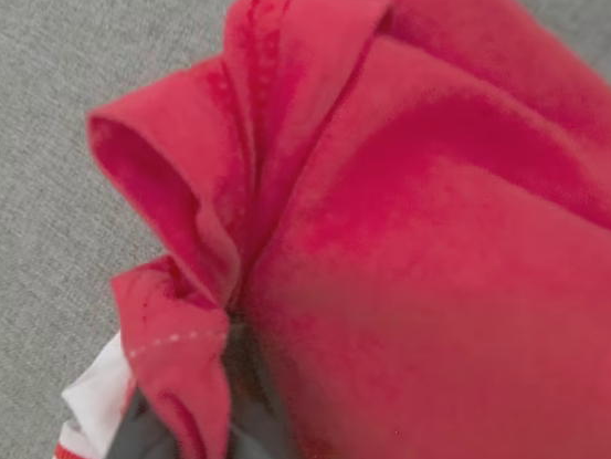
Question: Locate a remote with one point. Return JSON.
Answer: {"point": null}

Question: Can the camera see the garment right now? Return JSON.
Answer: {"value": true}

